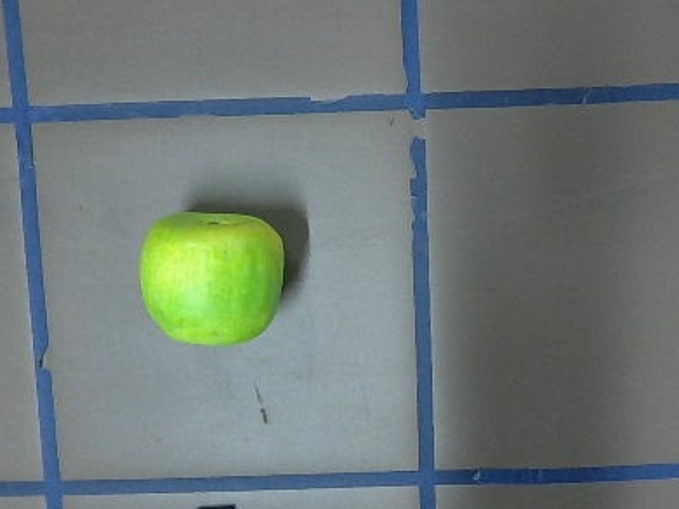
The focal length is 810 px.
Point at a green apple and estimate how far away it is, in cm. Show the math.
Pixel: (210, 268)
Edges: (141, 278), (282, 278)
Size in the image = 282 - 141 = 141 px
Actual size ~ 7.4 cm
Depth = focal length * actual size / size in the image = 810 * 7.4 / 141 = 42.5 cm
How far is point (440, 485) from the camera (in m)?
0.52
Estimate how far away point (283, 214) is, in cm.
49.4
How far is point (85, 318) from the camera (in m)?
0.50
